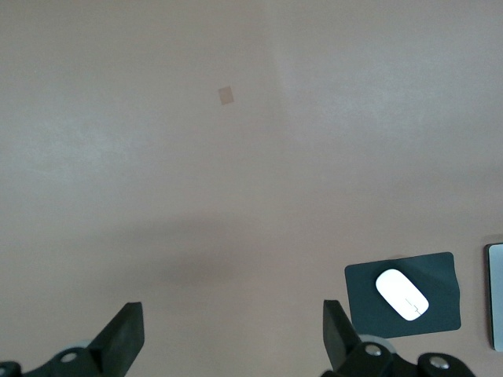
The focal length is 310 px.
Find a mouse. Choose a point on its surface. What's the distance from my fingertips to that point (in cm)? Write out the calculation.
Where the fingertips would meet: at (234, 307), depth ≈ 16.4 cm
Mouse: at (402, 294), depth ≈ 56.9 cm
Forward = object depth - fingertip depth = 56.9 - 16.4 = 40.5 cm
Right of the fingertips ≈ 29.0 cm
Down from the fingertips ≈ 13.2 cm
Straight-line distance = √(forward² + right² + down²) = √(40.5² + 29.0² + 13.2²) = 51.5 cm
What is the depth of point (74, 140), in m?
0.592
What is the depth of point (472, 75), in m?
0.532
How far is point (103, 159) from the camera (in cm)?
59.4
